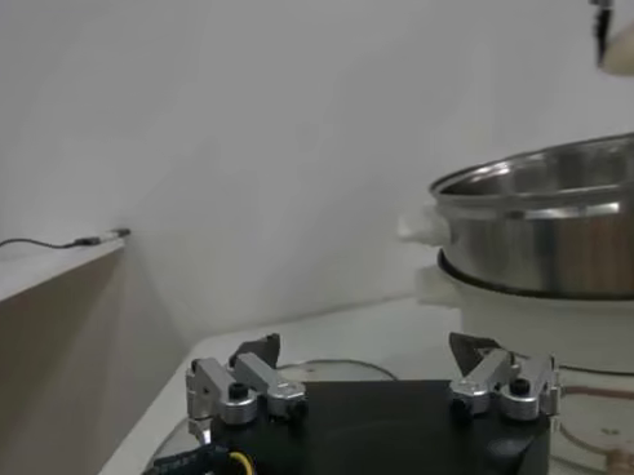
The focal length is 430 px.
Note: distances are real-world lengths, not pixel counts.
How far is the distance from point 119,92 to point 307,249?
395mm

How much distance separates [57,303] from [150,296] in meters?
0.18

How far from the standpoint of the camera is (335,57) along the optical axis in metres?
0.66

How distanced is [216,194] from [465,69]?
44.7 cm

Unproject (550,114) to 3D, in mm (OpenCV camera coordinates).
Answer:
(367, -193, 642)

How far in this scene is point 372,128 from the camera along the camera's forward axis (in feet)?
2.22

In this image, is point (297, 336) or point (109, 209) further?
point (109, 209)

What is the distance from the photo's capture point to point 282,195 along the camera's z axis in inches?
28.17

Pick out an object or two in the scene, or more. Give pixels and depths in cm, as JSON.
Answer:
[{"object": "steamer", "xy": [599, 260], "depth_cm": 24.8}]

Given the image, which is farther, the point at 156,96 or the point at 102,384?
the point at 102,384

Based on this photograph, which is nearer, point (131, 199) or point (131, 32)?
point (131, 32)

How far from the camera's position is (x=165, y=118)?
0.70 m

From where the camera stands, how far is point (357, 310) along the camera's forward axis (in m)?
0.73

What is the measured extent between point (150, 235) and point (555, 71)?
712 mm

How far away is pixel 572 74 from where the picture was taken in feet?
2.05

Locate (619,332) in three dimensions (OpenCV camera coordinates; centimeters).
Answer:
(19.2, 6.0, 25.5)

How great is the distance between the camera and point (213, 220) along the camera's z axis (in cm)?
73.6

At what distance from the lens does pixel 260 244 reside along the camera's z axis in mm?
740
